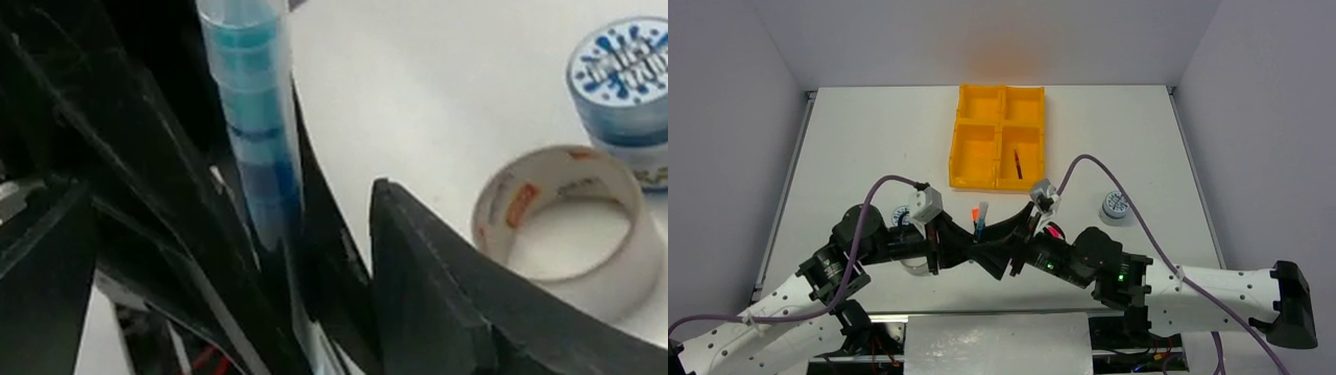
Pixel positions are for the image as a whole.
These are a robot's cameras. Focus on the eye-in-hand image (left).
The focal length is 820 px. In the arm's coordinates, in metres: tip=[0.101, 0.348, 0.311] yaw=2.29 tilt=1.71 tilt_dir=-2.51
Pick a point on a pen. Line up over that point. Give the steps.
Pen: at (244, 22)
Where the gripper would land: (228, 201)
Error right in the picture ≈ 0.033 m
Error up in the picture ≈ -0.022 m, ignoring height (the point only appears above the landing spot because of the viewpoint)
Picture right, in the arm's axes = (cos(yaw), sin(yaw)) = (cos(2.29), sin(2.29)) = (-0.659, 0.752)
Picture up, in the arm's axes = (-sin(yaw), cos(yaw)) = (-0.752, -0.659)
Move = error right * picture right + error up * picture up = 0.033 * (-0.659, 0.752) + (-0.022) * (-0.752, -0.659) = (-0.005, 0.039) m
New position = tip + move = (0.101, 0.348) + (-0.005, 0.039) = (0.096, 0.387) m
Distance to move = sqrt((-0.005)^2 + 0.039^2) = 0.039 m
Lined up before the move (within 0.02 m)? 0.039 >= 0.02, so no
